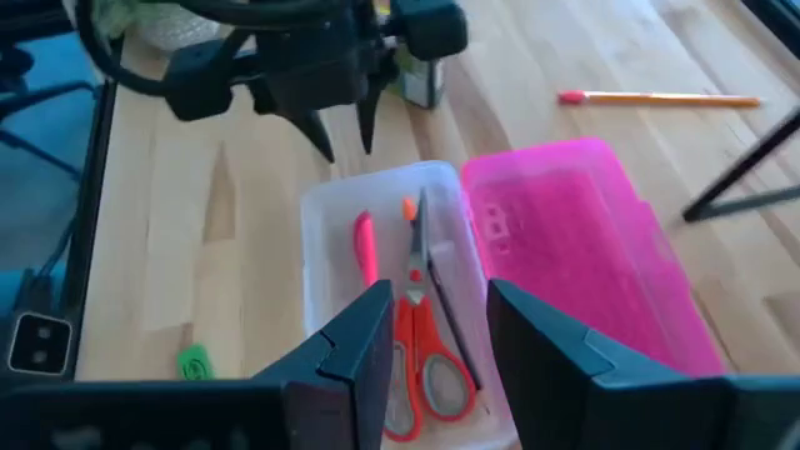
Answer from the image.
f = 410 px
The forward distance from the fingertips along the approach axis to the scissors at (x=431, y=380) is 5 inches.
The horizontal offset in the image from the tool tip to the pink lid at (x=570, y=238) is 5 inches to the right.
In the plane normal to the approach direction, the tool must move to align with the orange pencil at (x=570, y=98) by 6 inches to the right and 1 inch up.
The forward distance from the fingertips along the approach axis to the orange pencil at (x=570, y=98) is 13 inches.
The depth of the pink lid at (x=570, y=238) is 13 inches.
